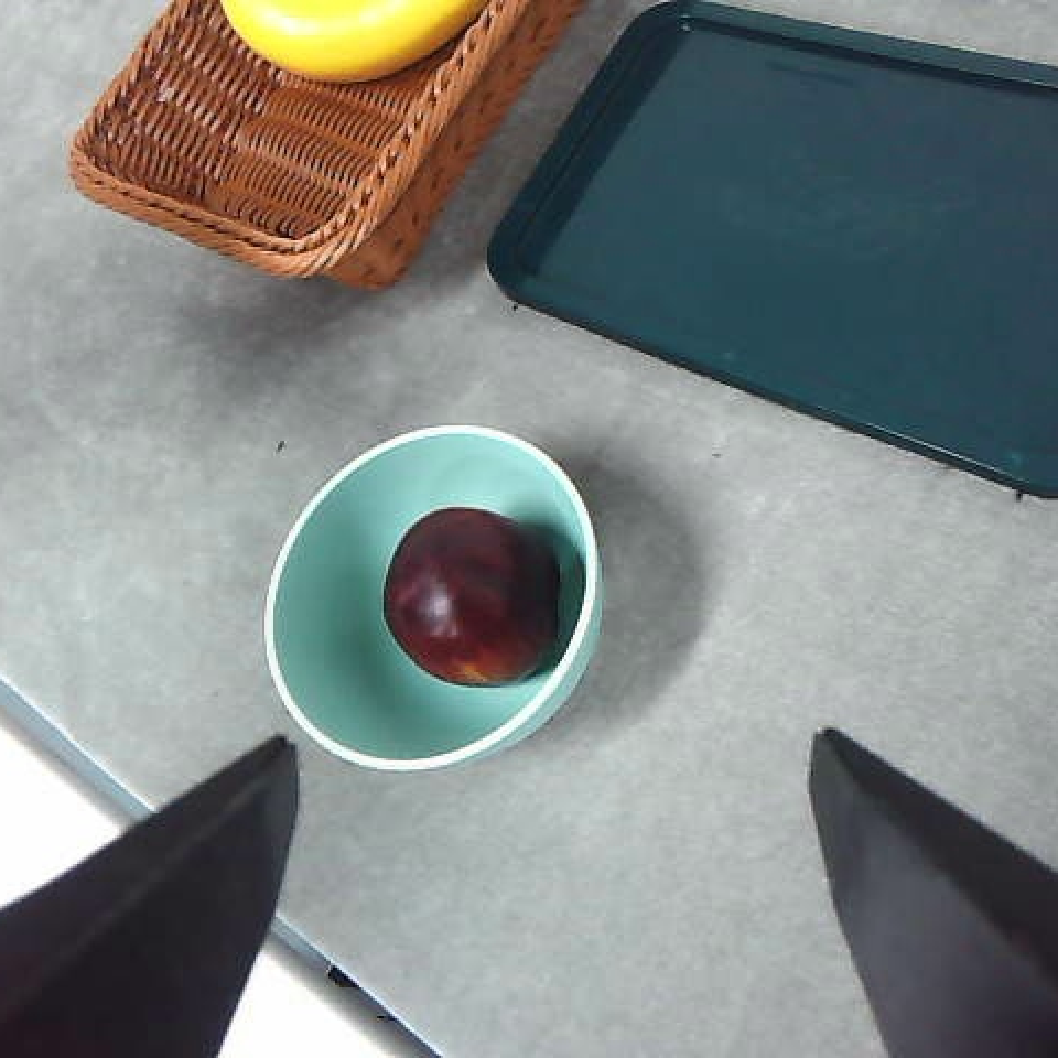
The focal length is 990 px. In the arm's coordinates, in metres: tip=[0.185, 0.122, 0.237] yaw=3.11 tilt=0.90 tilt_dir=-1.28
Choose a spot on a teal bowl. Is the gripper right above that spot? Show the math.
Teal bowl: at (351, 688)
Spot straight below the gripper: (811, 925)
Error right in the image ≈ -0.137 m
Error up in the image ≈ 0.073 m
Image right, in the arm's axes = (cos(yaw), sin(yaw)) = (cos(3.11), sin(3.11)) = (-1.000, 0.032)
Image up, in the arm's axes = (-sin(yaw), cos(yaw)) = (-0.032, -1.000)
Move = error right × image right + error up × image up = -0.137 × (-1.000, 0.032) + 0.073 × (-0.032, -1.000) = (0.135, -0.077) m
Target = tip + move = (0.185, 0.122) + (0.135, -0.077) = (0.320, 0.045) m
Length of the move = √(0.135² + (-0.077)²) = 0.155 m
Lined up (within 0.02 m)? 0.155 ≥ 0.02, so no
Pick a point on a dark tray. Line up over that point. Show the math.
Dark tray: at (959, 254)
Spot straight below the gripper: (811, 925)
Error right in the image ≈ 0.080 m
Error up in the image ≈ 0.226 m
Image right, in the arm's axes = (cos(yaw), sin(yaw)) = (cos(3.11), sin(3.11)) = (-1.000, 0.032)
Image up, in the arm's axes = (-sin(yaw), cos(yaw)) = (-0.032, -1.000)
Move = error right × image right + error up × image up = 0.080 × (-1.000, 0.032) + 0.226 × (-0.032, -1.000) = (-0.087, -0.223) m
Target = tip + move = (0.185, 0.122) + (-0.087, -0.223) = (0.098, -0.101) m
Length of the move = √((-0.087)² + (-0.223)²) = 0.239 m
Lined up before the move (within 0.02 m)? 0.239 ≥ 0.02, so no
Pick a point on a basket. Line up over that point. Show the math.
Basket: at (294, 175)
Spot straight below the gripper: (811, 925)
Error right in the image ≈ -0.207 m
Error up in the image ≈ 0.347 m
Image right, in the arm's axes = (cos(yaw), sin(yaw)) = (cos(3.11), sin(3.11)) = (-1.000, 0.032)
Image up, in the arm's axes = (-sin(yaw), cos(yaw)) = (-0.032, -1.000)
Move = error right × image right + error up × image up = -0.207 × (-1.000, 0.032) + 0.347 × (-0.032, -1.000) = (0.196, -0.354) m
Target = tip + move = (0.185, 0.122) + (0.196, -0.354) = (0.381, -0.232) m
Length of the move = √(0.196² + (-0.354)²) = 0.405 m
Lined up before the move (within 0.02 m)? 0.405 ≥ 0.02, so no
